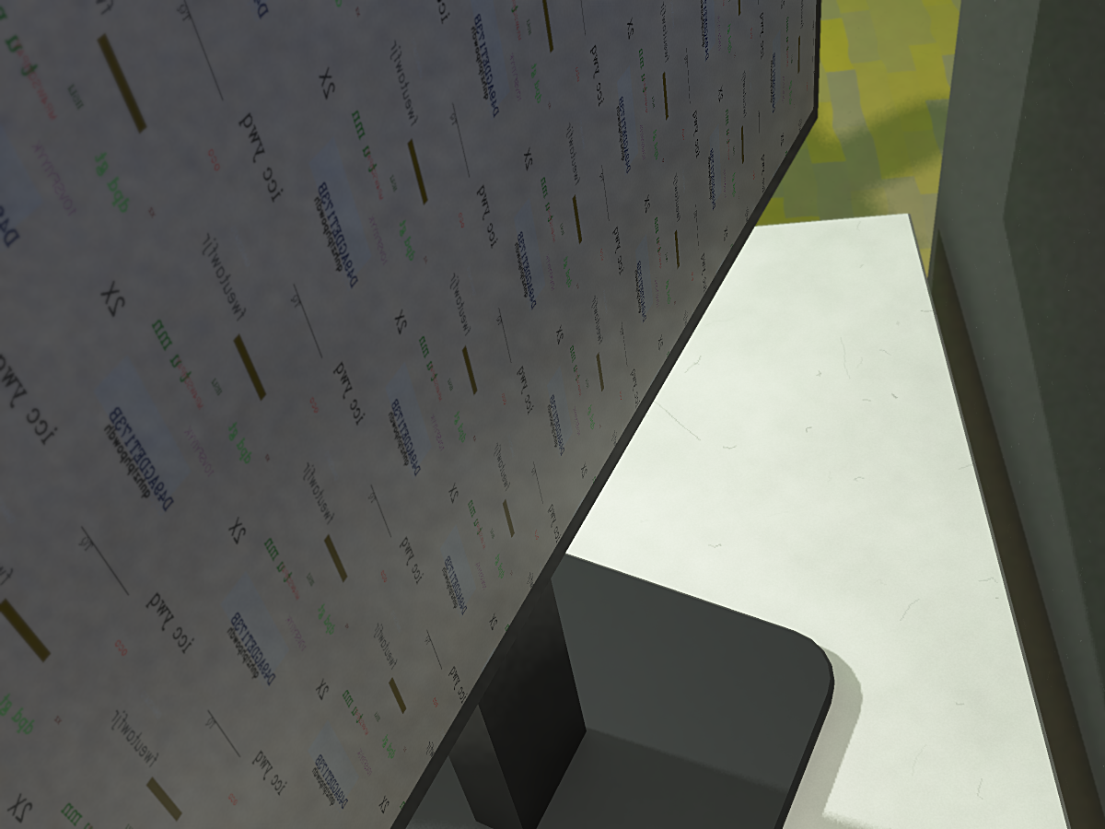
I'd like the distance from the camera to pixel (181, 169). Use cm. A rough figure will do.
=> 22
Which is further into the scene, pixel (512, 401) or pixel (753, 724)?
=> pixel (753, 724)
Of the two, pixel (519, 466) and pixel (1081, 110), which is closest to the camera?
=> pixel (519, 466)
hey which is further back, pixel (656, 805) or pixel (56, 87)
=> pixel (656, 805)
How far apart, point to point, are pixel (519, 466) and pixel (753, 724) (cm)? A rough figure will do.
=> 22
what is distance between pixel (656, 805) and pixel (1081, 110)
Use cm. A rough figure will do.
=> 32
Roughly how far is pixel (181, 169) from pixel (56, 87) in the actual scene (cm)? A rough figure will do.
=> 3
